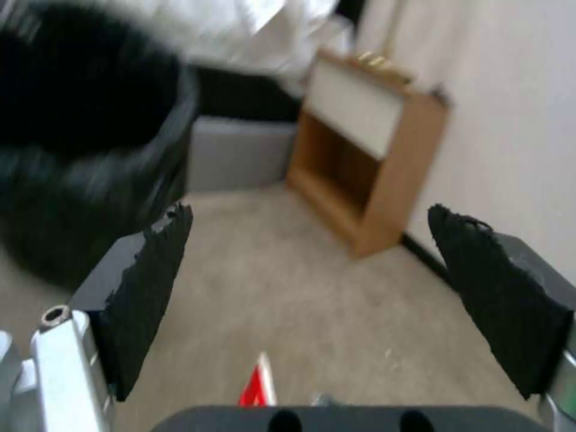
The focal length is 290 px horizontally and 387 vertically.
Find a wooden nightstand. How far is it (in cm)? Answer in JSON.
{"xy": [369, 137], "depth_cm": 90.0}
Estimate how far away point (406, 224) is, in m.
1.15
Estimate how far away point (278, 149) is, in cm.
112.9
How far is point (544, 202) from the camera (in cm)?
85.3
